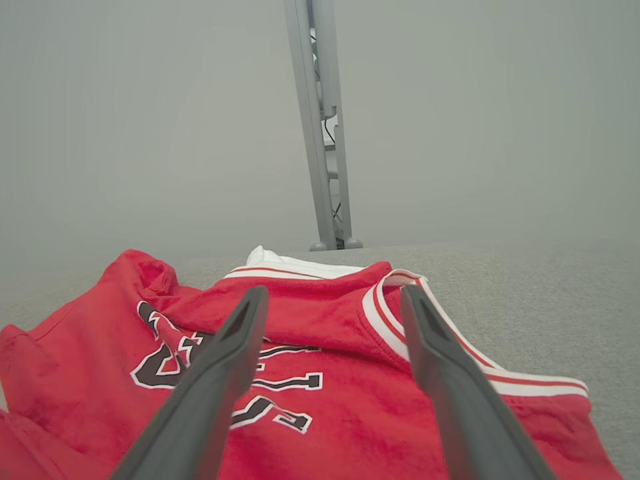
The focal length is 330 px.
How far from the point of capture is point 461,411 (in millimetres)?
67

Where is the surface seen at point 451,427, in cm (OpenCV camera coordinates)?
(2.8, 4.0, 6.9)

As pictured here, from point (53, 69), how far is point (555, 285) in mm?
820

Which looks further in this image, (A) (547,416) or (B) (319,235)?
(B) (319,235)

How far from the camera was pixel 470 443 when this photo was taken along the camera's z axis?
0.062 metres

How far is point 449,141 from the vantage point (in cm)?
60.1

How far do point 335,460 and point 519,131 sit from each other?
622mm

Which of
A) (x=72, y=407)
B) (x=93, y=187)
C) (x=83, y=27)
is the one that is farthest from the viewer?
(x=93, y=187)

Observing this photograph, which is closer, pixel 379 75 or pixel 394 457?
pixel 394 457

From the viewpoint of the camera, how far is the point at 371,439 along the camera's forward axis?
17.0 cm

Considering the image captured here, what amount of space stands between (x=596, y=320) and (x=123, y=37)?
0.745 meters

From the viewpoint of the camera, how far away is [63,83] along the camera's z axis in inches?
23.18

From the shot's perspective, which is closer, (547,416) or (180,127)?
(547,416)

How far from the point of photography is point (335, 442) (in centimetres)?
17.3

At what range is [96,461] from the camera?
0.571 feet

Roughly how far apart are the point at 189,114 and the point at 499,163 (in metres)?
0.581

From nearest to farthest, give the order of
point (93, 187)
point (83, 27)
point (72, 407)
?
point (72, 407)
point (83, 27)
point (93, 187)

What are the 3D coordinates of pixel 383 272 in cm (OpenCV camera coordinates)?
(5.6, 2.9, 29.4)

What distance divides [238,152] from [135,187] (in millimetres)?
228

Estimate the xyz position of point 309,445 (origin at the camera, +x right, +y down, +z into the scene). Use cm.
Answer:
(-0.6, 10.7, 17.2)

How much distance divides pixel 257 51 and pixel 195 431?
61.5cm

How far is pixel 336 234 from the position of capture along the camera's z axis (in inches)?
28.41

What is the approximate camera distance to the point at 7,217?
0.711 metres
